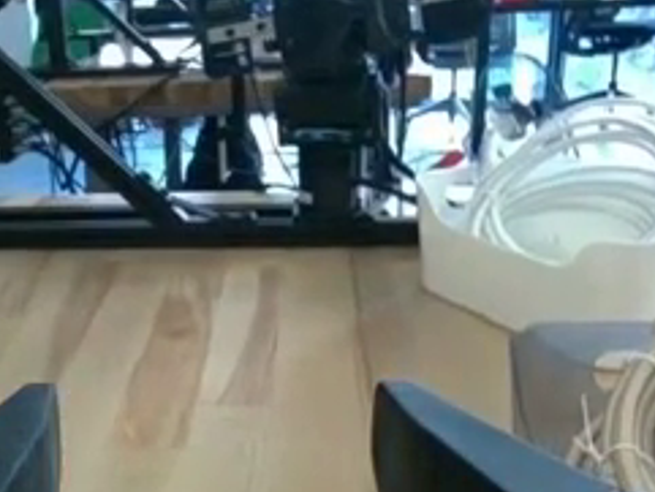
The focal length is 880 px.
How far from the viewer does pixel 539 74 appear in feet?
15.03

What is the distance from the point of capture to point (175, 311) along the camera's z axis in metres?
0.63

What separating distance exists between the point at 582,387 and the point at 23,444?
1.085ft

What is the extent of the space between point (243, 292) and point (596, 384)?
0.34 meters

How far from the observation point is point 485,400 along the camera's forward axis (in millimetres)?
511

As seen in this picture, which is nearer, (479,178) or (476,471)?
(476,471)

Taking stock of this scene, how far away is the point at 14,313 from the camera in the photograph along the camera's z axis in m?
0.62

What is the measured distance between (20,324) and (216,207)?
0.27m

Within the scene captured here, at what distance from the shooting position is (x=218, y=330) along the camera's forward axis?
60.0 cm

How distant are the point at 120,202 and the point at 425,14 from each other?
1.172ft

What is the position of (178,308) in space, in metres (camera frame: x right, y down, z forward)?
(-0.110, 0.046, 0.637)

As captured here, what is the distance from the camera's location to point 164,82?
187.3 cm

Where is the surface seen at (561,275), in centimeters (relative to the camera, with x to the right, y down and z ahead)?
(13.4, 1.8, 55.8)

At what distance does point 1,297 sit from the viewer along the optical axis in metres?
0.65

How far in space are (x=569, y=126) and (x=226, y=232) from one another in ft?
0.93

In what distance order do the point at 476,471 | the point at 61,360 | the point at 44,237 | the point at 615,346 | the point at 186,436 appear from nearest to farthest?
1. the point at 476,471
2. the point at 615,346
3. the point at 186,436
4. the point at 61,360
5. the point at 44,237

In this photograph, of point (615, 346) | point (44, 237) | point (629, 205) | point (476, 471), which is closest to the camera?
point (476, 471)

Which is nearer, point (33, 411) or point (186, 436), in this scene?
point (33, 411)

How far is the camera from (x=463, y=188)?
0.71 m

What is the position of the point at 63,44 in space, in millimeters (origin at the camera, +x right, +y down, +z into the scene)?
(-685, -526, 2239)

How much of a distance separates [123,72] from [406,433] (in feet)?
6.64

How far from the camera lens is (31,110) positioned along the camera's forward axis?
73.3cm

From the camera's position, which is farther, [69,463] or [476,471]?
[69,463]
